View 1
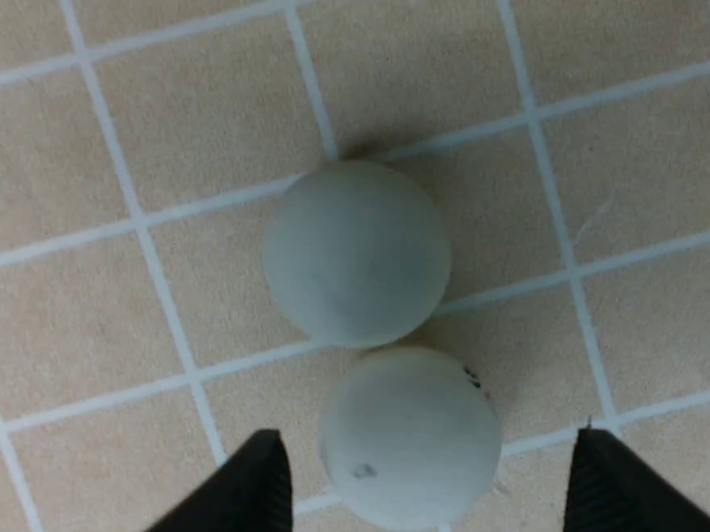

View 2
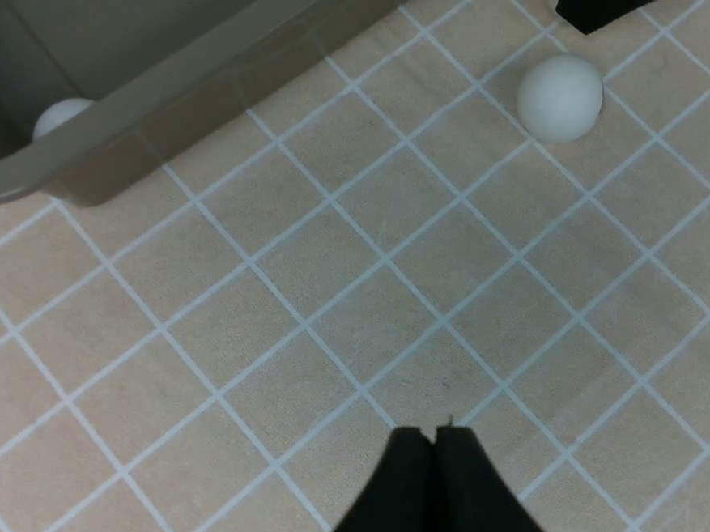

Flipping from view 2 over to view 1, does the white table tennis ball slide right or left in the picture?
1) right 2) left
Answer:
2
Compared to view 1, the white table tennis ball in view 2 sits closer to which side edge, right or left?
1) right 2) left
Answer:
1
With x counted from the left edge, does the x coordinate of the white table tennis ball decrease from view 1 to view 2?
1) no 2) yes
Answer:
1
